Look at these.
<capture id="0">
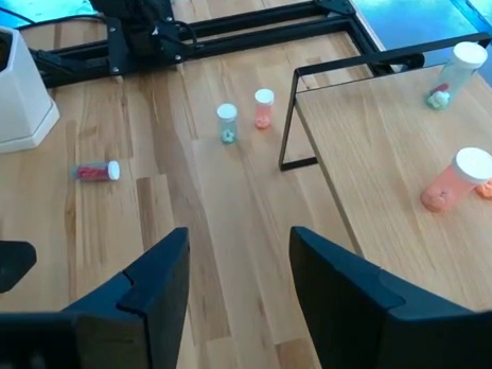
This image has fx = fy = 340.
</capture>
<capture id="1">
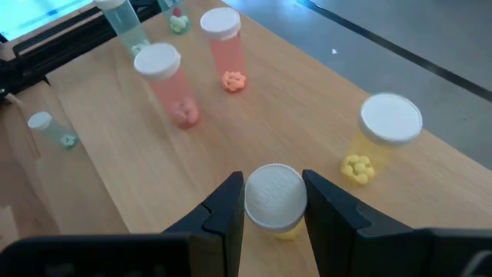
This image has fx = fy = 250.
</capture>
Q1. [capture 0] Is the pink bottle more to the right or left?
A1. Right.

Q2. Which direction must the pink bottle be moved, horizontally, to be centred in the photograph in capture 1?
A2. Right.

